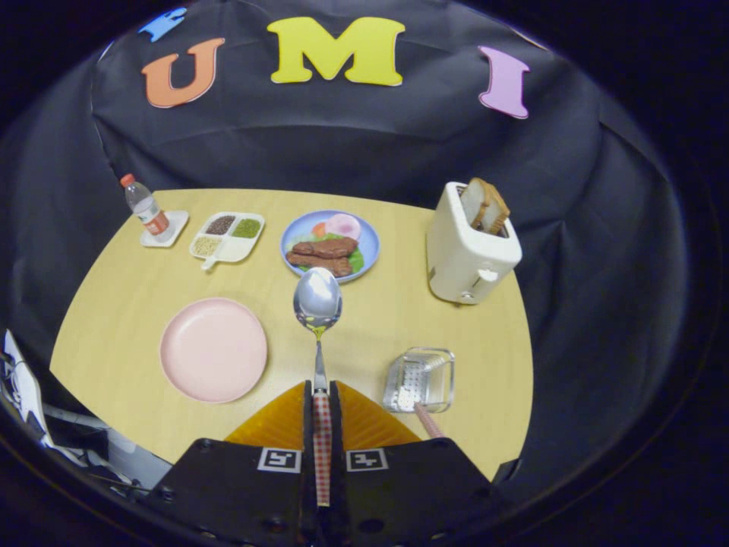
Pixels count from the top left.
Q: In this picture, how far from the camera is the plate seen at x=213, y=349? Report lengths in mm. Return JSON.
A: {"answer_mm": 344}
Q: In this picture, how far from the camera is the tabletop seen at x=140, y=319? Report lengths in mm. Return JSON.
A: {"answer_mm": 343}
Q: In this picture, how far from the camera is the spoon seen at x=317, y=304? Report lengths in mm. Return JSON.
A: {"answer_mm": 159}
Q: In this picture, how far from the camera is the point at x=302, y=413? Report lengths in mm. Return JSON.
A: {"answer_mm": 94}
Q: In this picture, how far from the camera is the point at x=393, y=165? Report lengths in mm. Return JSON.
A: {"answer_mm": 674}
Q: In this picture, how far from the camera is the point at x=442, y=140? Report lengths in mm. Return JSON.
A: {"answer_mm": 581}
